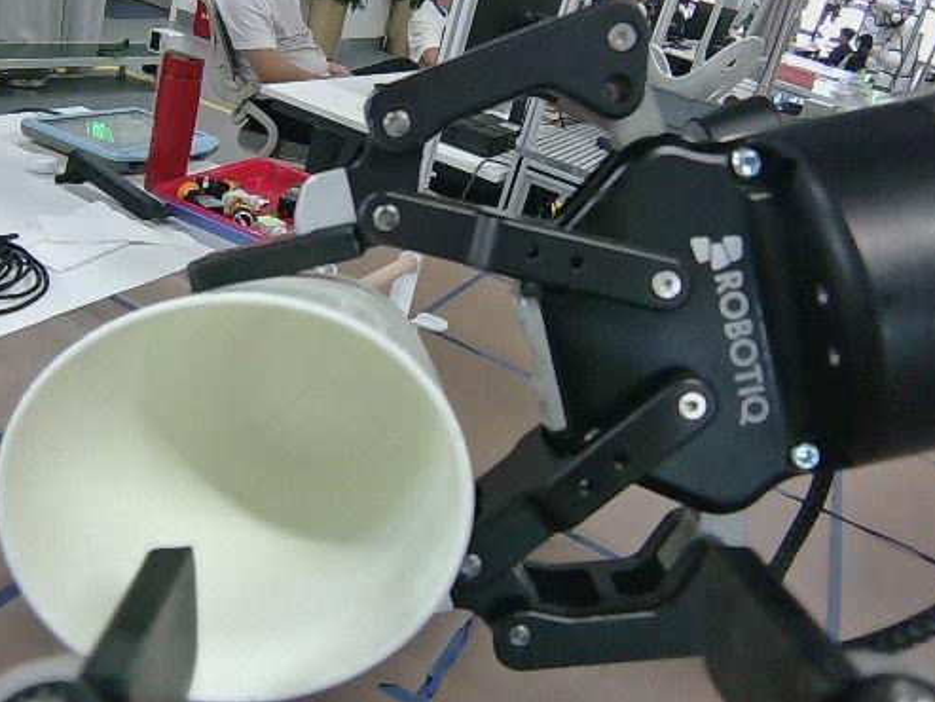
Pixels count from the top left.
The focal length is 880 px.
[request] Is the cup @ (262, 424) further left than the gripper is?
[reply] yes
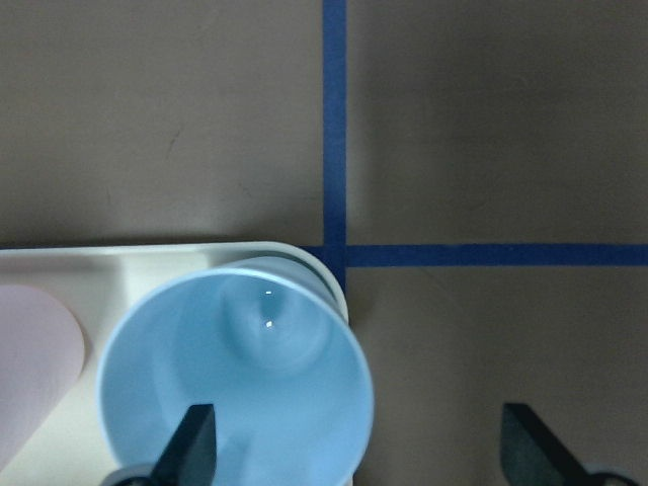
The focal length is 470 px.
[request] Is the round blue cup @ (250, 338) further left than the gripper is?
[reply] yes
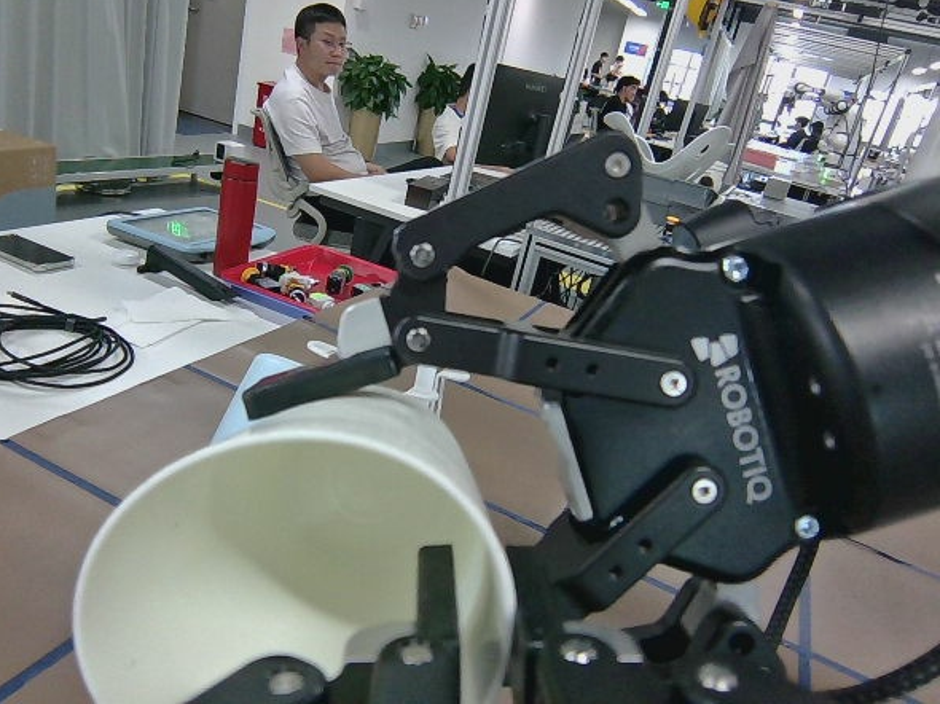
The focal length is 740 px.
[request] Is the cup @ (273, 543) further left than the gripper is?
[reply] yes
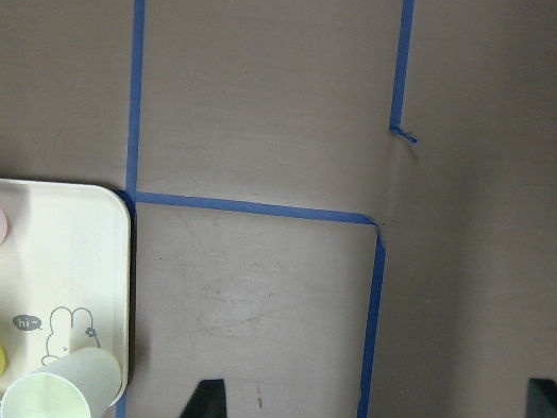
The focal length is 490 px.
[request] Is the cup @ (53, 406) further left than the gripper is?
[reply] yes
